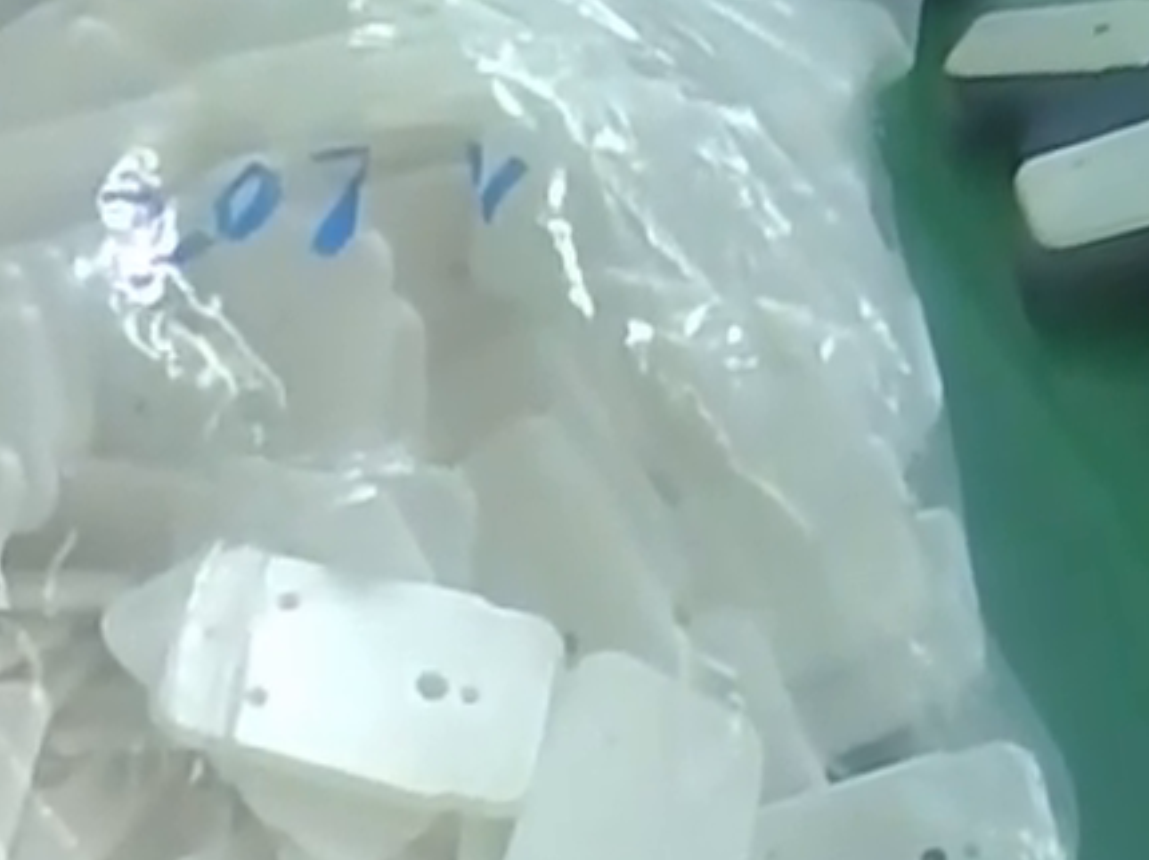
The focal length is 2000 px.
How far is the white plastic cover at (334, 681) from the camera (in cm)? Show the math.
Edge pixels: (172, 635), (548, 721)
Physical size ≈ 7.0 cm
Size in pixels = √((548 − 172)² + (721 − 635)²) = 386 px
Distance from the camera = focal length × physical size / size in pixels = 2000 × 7.0 / 386 = 36.3 cm
